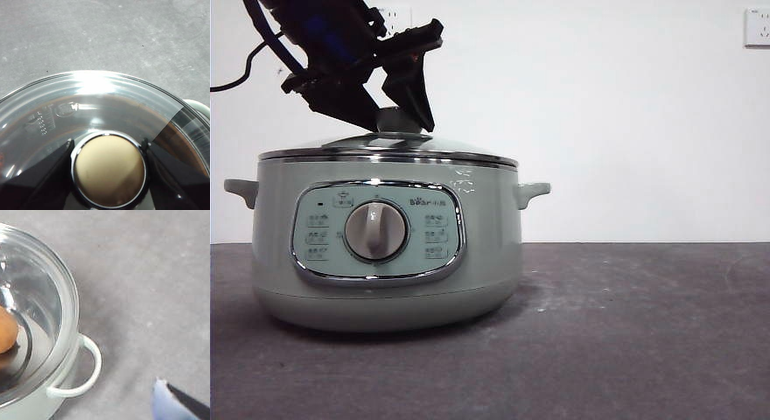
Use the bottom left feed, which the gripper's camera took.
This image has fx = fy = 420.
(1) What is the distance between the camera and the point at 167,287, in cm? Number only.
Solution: 63
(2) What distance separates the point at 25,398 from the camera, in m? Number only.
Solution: 0.39
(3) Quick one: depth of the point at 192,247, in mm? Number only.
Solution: 675
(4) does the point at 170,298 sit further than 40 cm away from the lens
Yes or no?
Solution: yes
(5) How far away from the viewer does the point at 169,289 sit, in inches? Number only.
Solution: 25
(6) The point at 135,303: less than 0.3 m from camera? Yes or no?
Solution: no
